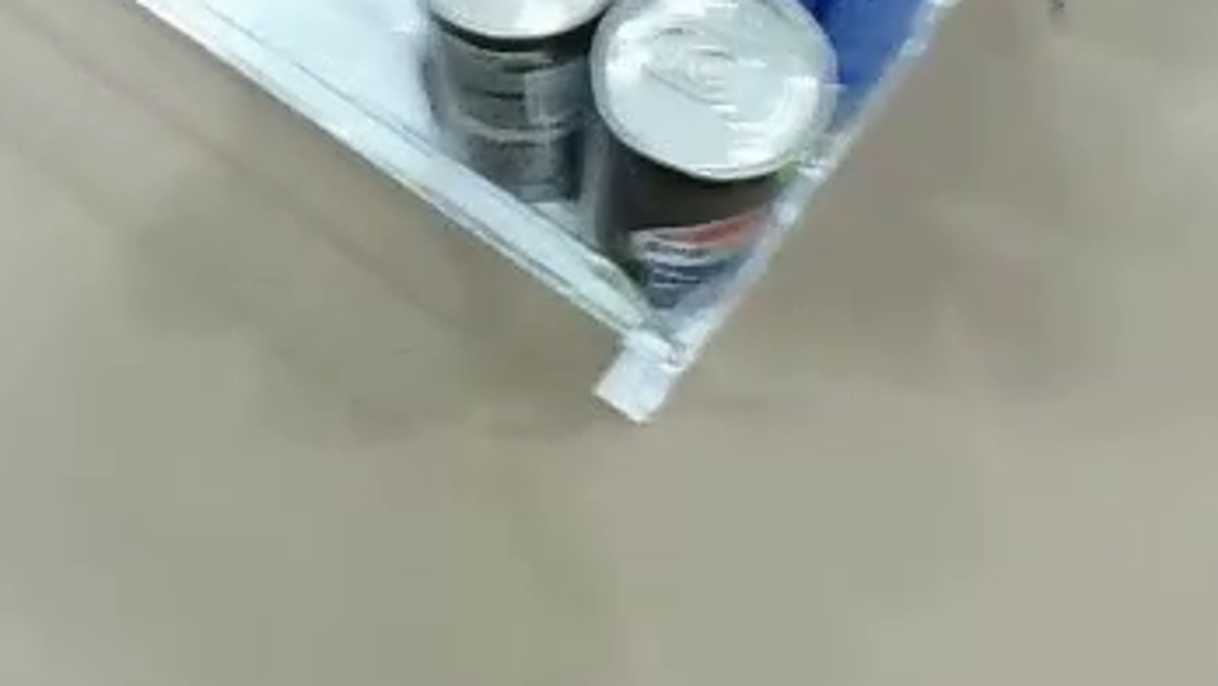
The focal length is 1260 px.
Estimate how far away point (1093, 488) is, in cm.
39.7
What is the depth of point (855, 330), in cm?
39.7
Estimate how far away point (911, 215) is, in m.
0.405
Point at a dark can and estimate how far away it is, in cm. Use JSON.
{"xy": [712, 68], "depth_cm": 27.2}
